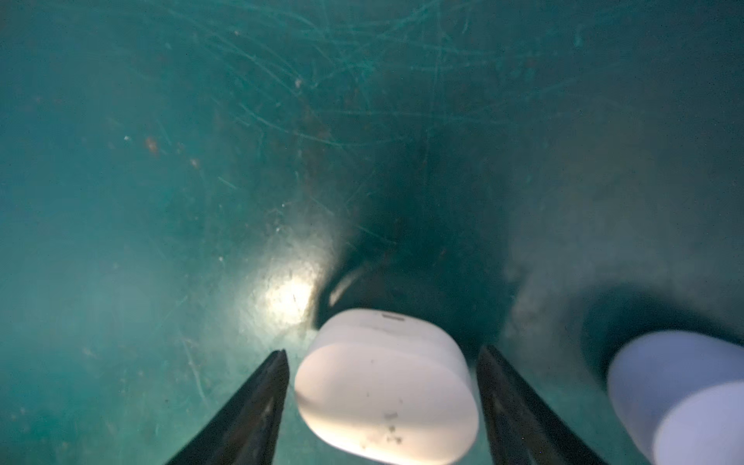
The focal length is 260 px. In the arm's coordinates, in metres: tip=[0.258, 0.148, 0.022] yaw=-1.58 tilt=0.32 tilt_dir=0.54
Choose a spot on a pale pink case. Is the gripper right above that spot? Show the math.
Pale pink case: at (386, 386)
Spot straight below the gripper: (372, 360)
Error right in the picture ≈ 0.007 m
Error up in the picture ≈ 0.003 m
Picture right, in the arm's axes = (cos(yaw), sin(yaw)) = (cos(-1.58), sin(-1.58)) = (-0.009, -1.000)
Picture up, in the arm's axes = (-sin(yaw), cos(yaw)) = (1.000, -0.009)
Move = error right × picture right + error up × picture up = 0.007 × (-0.009, -1.000) + 0.003 × (1.000, -0.009) = (0.003, -0.007) m
Target = tip + move = (0.258, 0.148) + (0.003, -0.007) = (0.261, 0.141) m
Length of the move = √(0.003² + (-0.007)²) = 0.008 m
Lined up (within 0.02 m)? 0.008 < 0.02, so yes
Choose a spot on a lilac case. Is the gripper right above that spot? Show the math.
Lilac case: at (681, 398)
Spot straight below the gripper: (372, 360)
Error right in the picture ≈ 0.085 m
Error up in the picture ≈ 0.008 m (measured in the arm's xy plane; from this camera angle, the point appears below the landing spot)
Picture right, in the arm's axes = (cos(yaw), sin(yaw)) = (cos(-1.58), sin(-1.58)) = (-0.009, -1.000)
Picture up, in the arm's axes = (-sin(yaw), cos(yaw)) = (1.000, -0.009)
Move = error right × picture right + error up × picture up = 0.085 × (-0.009, -1.000) + 0.008 × (1.000, -0.009) = (0.007, -0.085) m
Target = tip + move = (0.258, 0.148) + (0.007, -0.085) = (0.265, 0.063) m
Length of the move = √(0.007² + (-0.085)²) = 0.085 m
Lined up (within 0.02 m)? 0.085 ≥ 0.02, so no
